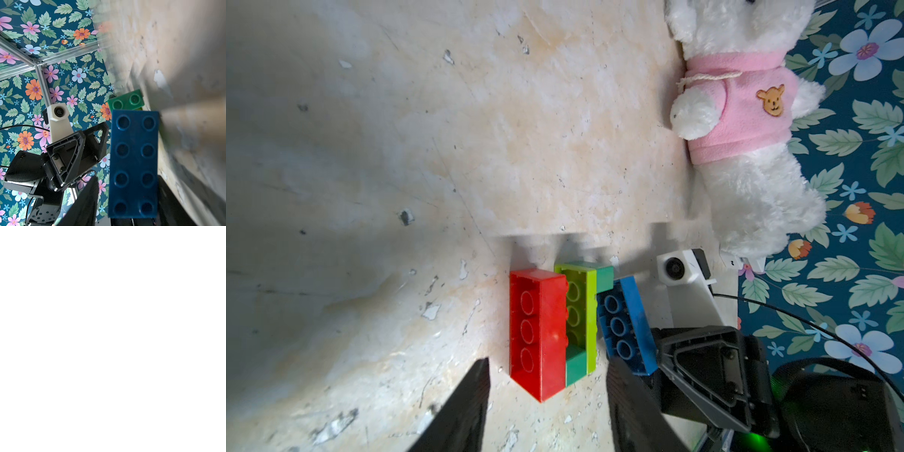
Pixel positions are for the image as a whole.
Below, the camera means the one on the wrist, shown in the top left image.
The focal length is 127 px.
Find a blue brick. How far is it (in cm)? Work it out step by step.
Pixel: (133, 156)
Opposite edges: (110, 163), (157, 165)
Size in the image = √((157 − 110)² + (165 − 163)²) = 47 px
Real size ≈ 2.9 cm
Depth = focal length × real size ÷ size in the image = 127 × 2.9 ÷ 47 = 7.8 cm
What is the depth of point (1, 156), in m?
0.723
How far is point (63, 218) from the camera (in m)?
0.058
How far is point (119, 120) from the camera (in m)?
0.081
